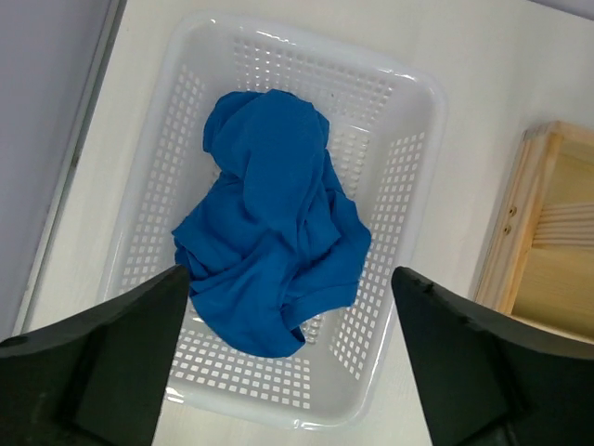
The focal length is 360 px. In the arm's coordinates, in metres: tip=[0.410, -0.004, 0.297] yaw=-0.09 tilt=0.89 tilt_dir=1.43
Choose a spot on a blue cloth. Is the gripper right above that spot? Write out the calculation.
Blue cloth: pixel (273, 245)
Going straight down, the gripper lands at: (283, 250)
Gap right in the image ≈ -0.010 m
Gap up in the image ≈ 0.005 m
Image right, in the arm's axes = (cos(yaw), sin(yaw)) = (cos(-0.09), sin(-0.09)) = (0.996, -0.090)
Image up, in the arm's axes = (-sin(yaw), cos(yaw)) = (0.090, 0.996)
Move = gap right × image right + gap up × image up = -0.010 × (0.996, -0.090) + 0.005 × (0.090, 0.996) = (-0.010, 0.006) m
New position = tip + move = (0.410, -0.004) + (-0.010, 0.006) = (0.400, 0.002) m
Distance to move = √((-0.010)² + 0.006²) = 0.012 m
Lined up (within 0.02 m)? 0.012 < 0.02, so yes
